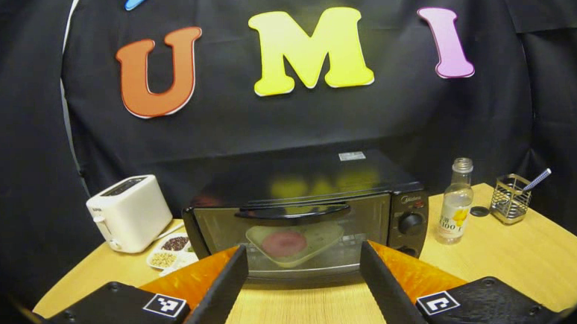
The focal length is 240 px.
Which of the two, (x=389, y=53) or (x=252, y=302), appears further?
(x=389, y=53)

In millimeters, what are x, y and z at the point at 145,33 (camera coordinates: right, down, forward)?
(-472, -455, 556)

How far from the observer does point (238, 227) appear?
0.300 m

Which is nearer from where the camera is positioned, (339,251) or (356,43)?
(339,251)

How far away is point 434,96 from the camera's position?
0.588 meters

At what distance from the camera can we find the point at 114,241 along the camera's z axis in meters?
0.405

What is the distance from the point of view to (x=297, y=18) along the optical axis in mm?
578

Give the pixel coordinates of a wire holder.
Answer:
(511,198)

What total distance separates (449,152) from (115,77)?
3.627ft

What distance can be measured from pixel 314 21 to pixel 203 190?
599 millimetres

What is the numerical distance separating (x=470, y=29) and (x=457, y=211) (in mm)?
686

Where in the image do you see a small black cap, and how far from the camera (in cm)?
[479,211], 41.8 cm

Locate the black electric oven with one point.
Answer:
(309, 220)

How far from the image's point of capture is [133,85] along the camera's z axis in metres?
0.588

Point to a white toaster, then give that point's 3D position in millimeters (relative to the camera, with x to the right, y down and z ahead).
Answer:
(129, 214), at (-349, 135, 426)

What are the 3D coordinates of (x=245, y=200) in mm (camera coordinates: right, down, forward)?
(-55, 57, 301)

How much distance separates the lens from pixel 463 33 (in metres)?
0.503

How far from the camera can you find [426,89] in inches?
23.14

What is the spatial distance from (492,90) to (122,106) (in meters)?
1.193

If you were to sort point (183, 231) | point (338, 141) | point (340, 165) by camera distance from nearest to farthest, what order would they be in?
point (340, 165) < point (183, 231) < point (338, 141)

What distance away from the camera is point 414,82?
1.930 ft
